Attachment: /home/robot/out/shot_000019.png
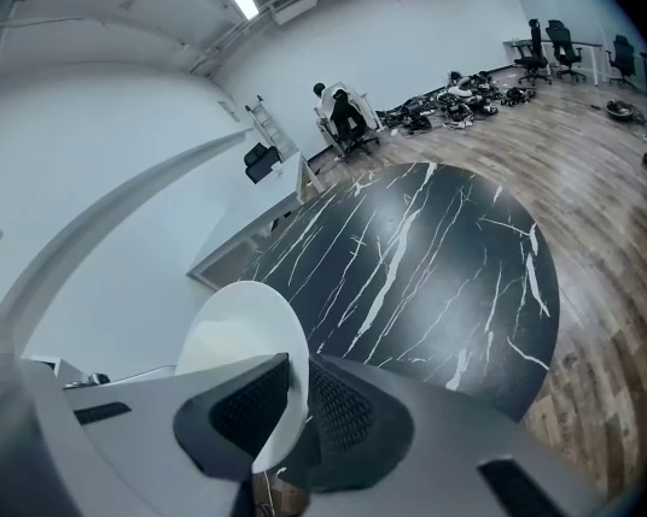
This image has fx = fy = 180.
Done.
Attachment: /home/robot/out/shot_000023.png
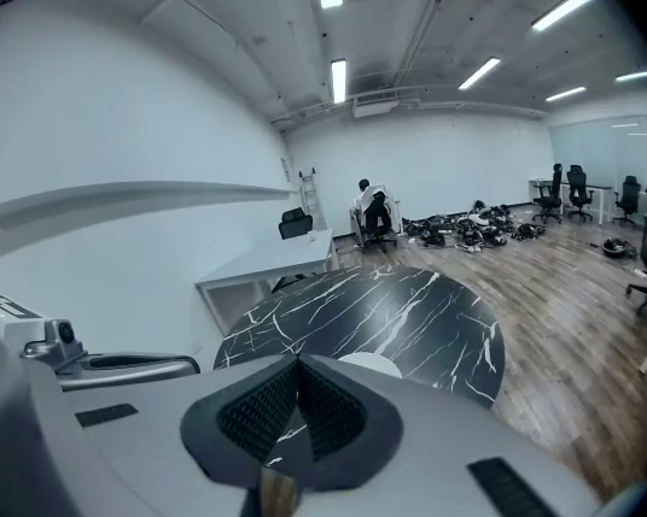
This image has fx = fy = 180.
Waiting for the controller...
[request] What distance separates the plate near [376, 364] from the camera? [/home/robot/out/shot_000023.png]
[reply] The depth is 0.34 m.
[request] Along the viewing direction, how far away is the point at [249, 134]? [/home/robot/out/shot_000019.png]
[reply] It's about 3.12 m away.
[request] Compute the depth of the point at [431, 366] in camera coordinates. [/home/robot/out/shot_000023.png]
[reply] 0.31 m.
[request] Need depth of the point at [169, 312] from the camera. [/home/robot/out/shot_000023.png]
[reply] Approximately 0.89 m.
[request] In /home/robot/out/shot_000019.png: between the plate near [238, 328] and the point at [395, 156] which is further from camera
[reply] the point at [395, 156]
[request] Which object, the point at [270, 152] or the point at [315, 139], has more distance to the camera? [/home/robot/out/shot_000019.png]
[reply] The point at [315, 139] is the more distant one.
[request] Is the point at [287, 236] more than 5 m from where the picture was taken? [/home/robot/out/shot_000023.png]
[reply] no
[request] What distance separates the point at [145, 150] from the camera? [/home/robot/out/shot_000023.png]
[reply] Somewhere near 0.71 m.
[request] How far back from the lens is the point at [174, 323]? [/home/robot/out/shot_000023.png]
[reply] About 0.91 m.
